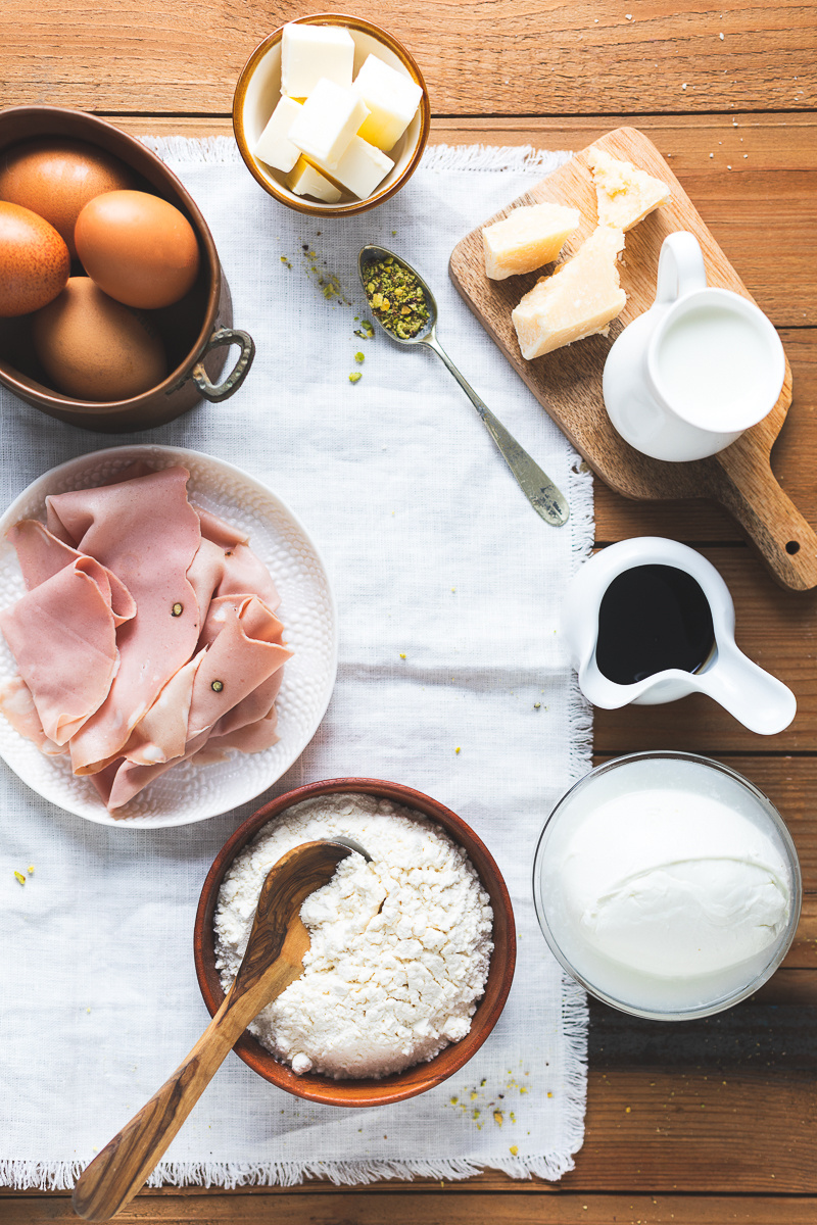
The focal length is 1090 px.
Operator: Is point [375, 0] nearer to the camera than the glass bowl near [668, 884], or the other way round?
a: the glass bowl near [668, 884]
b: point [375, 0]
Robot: a: the glass bowl near [668, 884]
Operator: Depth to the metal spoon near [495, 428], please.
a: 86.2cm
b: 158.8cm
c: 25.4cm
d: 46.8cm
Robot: d: 46.8cm
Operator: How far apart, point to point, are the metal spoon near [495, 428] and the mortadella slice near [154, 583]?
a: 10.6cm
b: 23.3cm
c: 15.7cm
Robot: c: 15.7cm
